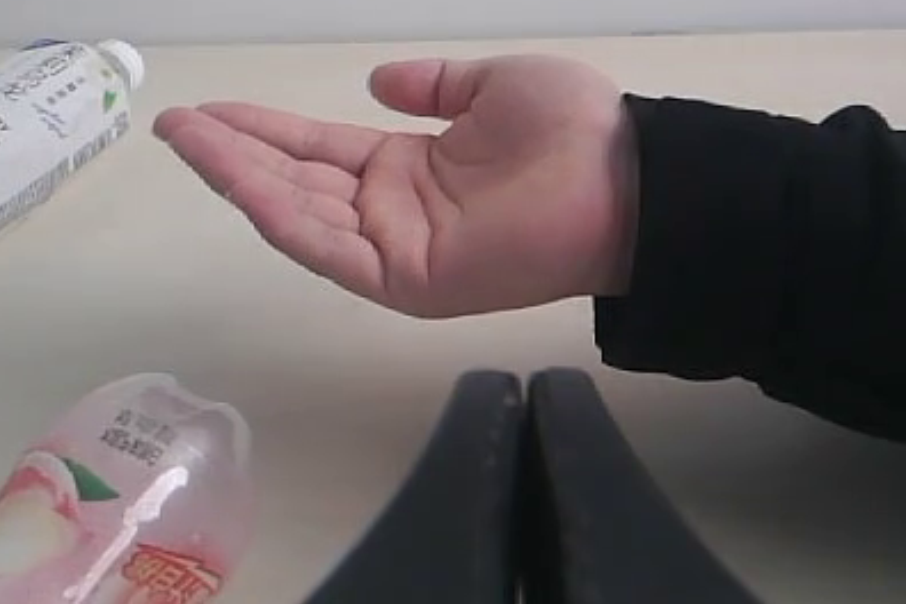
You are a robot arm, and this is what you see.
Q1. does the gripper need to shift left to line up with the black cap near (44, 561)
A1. yes

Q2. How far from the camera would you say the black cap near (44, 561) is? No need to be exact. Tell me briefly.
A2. About 26 centimeters.

